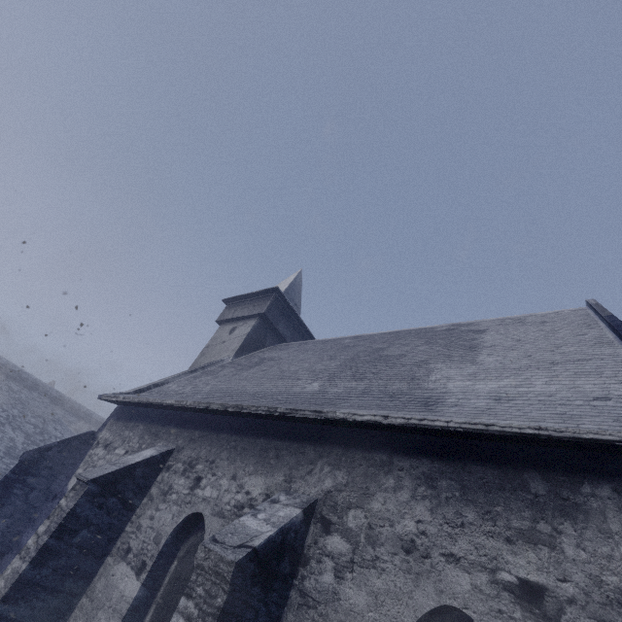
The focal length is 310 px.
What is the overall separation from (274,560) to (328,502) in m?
1.02

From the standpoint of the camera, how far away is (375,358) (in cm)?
872

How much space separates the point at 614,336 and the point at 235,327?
14.2m

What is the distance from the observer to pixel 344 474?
4.69 metres

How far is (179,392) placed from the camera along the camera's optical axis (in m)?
9.85

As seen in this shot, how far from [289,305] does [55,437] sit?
64.3 feet

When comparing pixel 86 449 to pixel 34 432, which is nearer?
pixel 86 449

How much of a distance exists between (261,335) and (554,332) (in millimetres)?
11856

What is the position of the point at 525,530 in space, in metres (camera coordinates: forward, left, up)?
(3.23, -2.23, -2.28)

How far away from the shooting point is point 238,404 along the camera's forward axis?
632 cm

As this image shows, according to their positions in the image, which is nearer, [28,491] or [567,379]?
[567,379]

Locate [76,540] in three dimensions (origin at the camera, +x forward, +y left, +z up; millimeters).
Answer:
(5680, 4286, -4198)

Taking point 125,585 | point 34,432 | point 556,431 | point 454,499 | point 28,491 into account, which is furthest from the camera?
point 34,432

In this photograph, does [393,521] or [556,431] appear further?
[393,521]

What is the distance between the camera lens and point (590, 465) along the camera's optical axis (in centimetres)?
333

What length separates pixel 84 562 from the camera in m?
5.72

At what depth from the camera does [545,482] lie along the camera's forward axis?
11.2ft

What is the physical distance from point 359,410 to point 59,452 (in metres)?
9.69

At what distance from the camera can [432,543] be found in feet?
11.6

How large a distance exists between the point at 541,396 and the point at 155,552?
269 inches

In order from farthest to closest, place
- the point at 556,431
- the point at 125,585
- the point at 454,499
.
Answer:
the point at 125,585
the point at 454,499
the point at 556,431

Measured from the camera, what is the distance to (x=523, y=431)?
350 centimetres

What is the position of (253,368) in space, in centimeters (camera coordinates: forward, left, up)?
(1105, 206, -206)
